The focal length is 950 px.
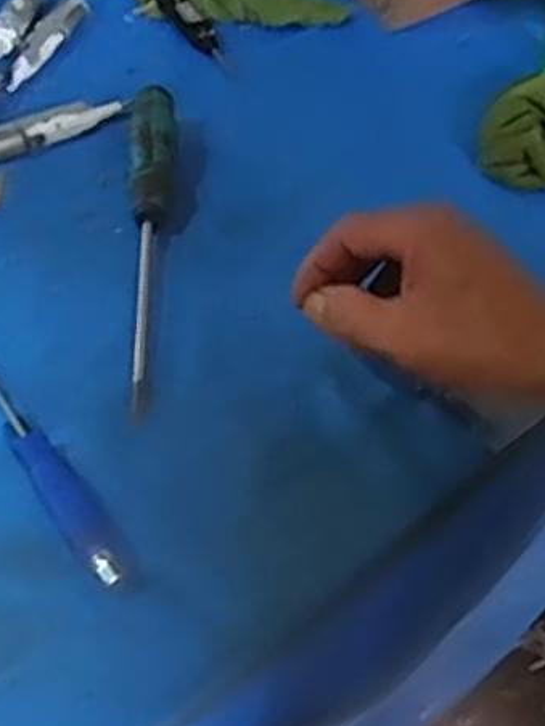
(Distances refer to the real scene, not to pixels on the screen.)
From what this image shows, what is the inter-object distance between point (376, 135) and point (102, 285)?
22.0 centimetres

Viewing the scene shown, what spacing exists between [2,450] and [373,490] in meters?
0.18

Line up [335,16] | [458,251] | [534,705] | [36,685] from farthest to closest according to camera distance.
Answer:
[534,705] > [335,16] > [458,251] > [36,685]

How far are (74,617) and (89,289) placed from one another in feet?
0.67

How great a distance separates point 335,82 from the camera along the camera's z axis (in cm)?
68.4

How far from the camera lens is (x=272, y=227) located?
0.59 m

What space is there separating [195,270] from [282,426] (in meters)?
0.12

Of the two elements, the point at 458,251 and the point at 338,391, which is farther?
the point at 338,391

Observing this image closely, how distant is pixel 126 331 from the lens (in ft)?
1.72

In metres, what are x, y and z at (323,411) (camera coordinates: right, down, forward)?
(0.027, 0.026, 0.496)

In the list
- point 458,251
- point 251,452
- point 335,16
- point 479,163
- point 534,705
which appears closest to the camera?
point 458,251

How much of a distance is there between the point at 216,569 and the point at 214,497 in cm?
3.8

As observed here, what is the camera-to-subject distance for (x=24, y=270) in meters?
0.55

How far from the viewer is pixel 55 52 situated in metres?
0.69

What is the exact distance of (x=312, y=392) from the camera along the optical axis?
50.5 centimetres

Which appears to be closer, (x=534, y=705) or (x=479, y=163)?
(x=479, y=163)

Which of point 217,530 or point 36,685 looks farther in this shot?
point 217,530

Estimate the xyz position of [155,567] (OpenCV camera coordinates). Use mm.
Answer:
(-54, 94, 427)

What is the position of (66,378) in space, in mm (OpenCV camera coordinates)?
(-107, 9, 496)

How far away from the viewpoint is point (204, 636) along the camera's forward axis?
0.42 meters

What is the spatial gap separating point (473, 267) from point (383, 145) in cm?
24.3

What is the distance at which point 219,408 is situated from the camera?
0.50 meters

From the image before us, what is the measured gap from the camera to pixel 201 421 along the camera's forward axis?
1.600 ft
